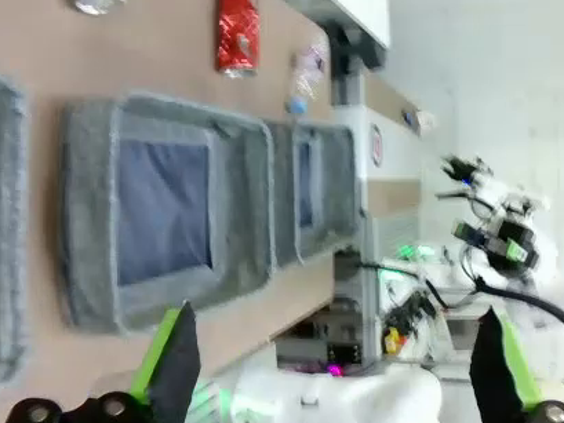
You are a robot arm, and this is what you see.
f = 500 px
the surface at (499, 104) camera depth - 330 centimeters
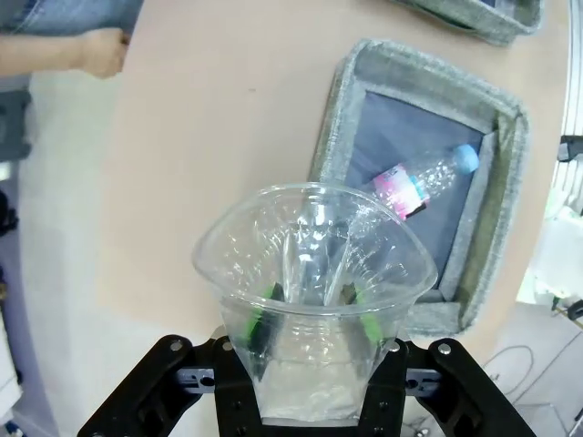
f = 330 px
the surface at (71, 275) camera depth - 135 centimeters
